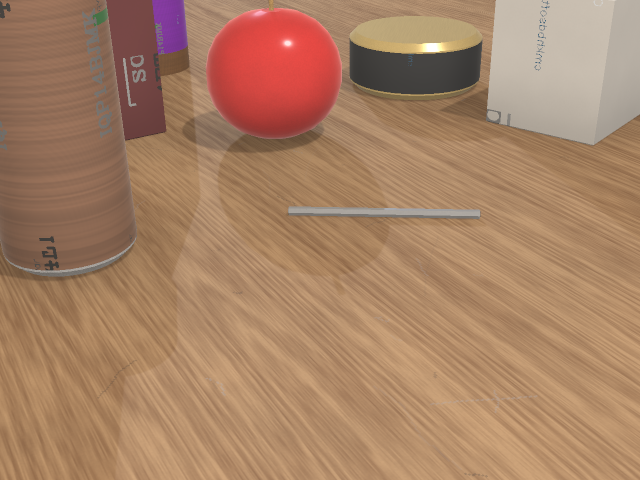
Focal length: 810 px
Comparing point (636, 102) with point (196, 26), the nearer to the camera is point (636, 102).
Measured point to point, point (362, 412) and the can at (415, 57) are 29.8 cm apart.
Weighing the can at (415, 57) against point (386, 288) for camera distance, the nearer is point (386, 288).
